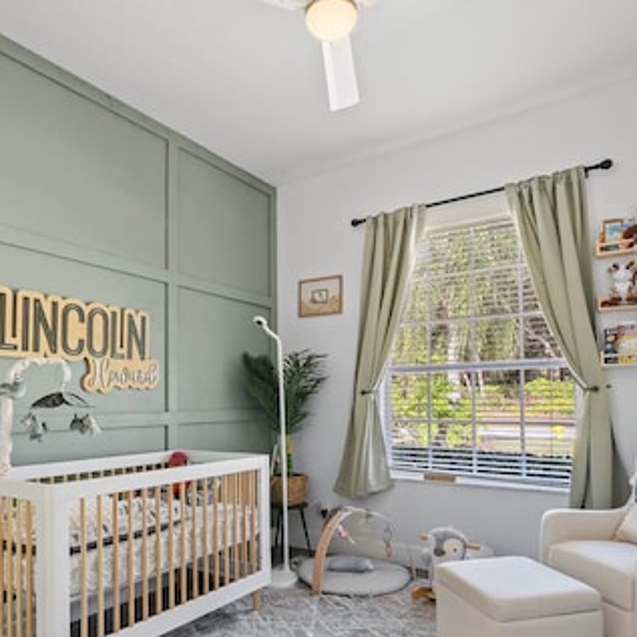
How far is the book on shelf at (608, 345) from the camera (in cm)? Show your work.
Edges: (609, 326), (609, 364)
Real size ≈ 20.7 cm
Size in the image = 364 − 326 = 38 px
Focal length ≈ 540 px
Depth = focal length × real size ÷ size in the image = 540 × 20.7 ÷ 38 = 294.2 cm
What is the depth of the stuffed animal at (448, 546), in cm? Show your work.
Edges: (428, 542), (468, 542)
Real size ≈ 22.1 cm
Size in the image = 468 − 428 = 40 px
Depth = focal length × real size ÷ size in the image = 540 × 22.1 ÷ 40 = 298.4 cm
